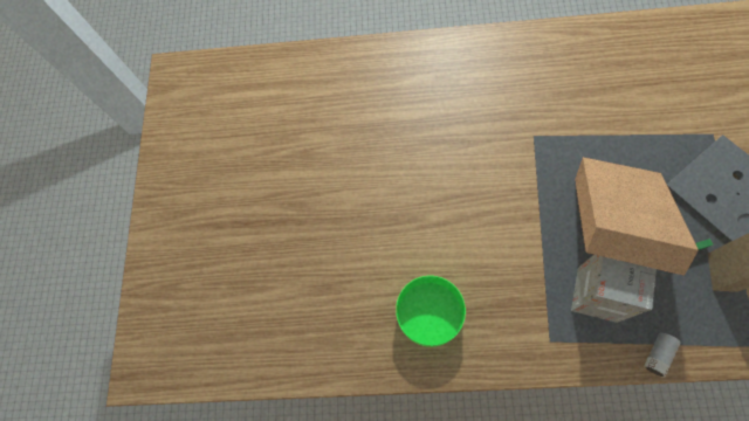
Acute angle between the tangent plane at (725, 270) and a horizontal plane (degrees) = 90
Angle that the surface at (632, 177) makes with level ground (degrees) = 40
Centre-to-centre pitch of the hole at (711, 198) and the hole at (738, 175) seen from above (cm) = 5.6
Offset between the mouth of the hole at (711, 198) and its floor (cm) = 0.9
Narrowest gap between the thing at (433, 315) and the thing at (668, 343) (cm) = 23.7
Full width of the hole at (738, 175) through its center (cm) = 1.5
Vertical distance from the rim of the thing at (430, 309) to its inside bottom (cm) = 4.0
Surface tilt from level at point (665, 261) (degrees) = 50
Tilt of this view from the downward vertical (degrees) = 20
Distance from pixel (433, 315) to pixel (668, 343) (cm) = 30.2
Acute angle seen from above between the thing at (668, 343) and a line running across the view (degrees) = 57
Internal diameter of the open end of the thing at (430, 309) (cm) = 9.0
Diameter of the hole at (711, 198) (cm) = 1.6
